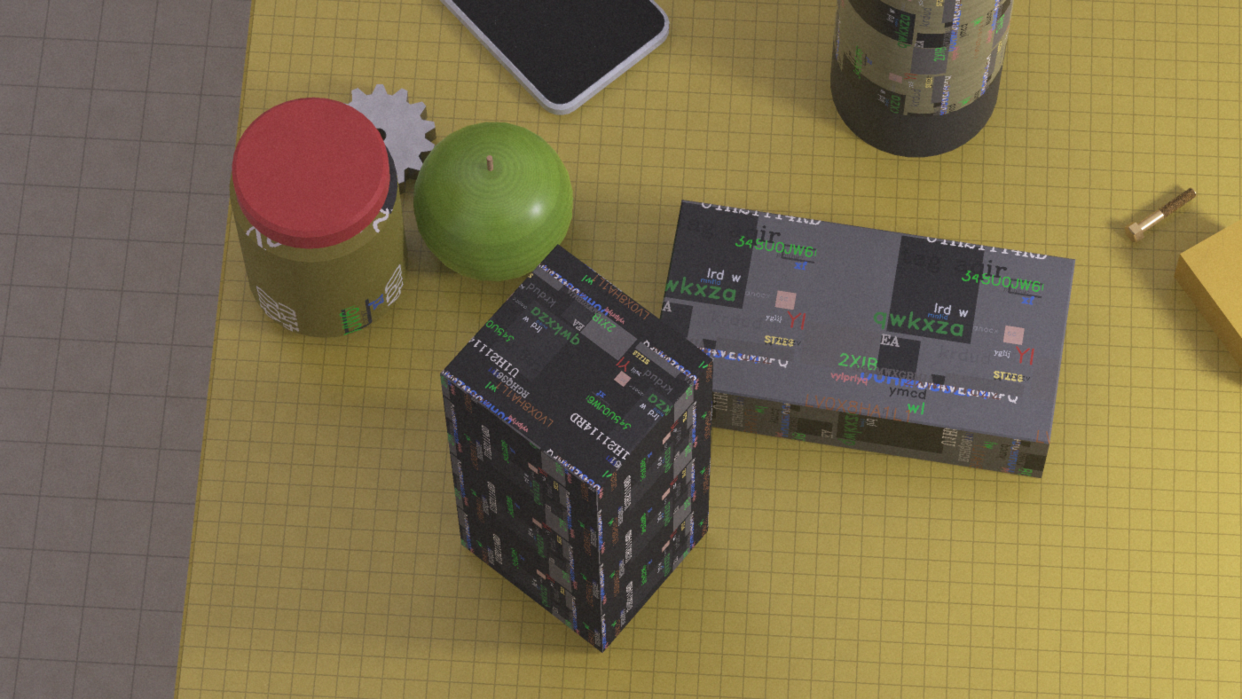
### Give me the range from the camera to the box near x=580, y=446. Use feet.
5.0 ft or so.

### Estimate, in the real 3D scene, the distance from the box near x=580, y=446 to the bolt near x=1158, y=215. Use feet.
1.2 ft or so.

### In terms of depth, which comes first from the camera: the jar near x=318, y=217 or the spot at pixel x=228, y=159?
The jar near x=318, y=217 is the nearer one.

### Between the spot at pixel x=379, y=553 and the spot at pixel x=226, y=150, which is further from where the shot was taken?
The spot at pixel x=226, y=150 is the farther one.

### Give the depth of the bolt near x=1158, y=215 relative to the camera. Use feet.
That's 5.8 ft.

### Camera-to-spot at pixel x=493, y=470 range (feet)?
The depth is 5.2 ft.

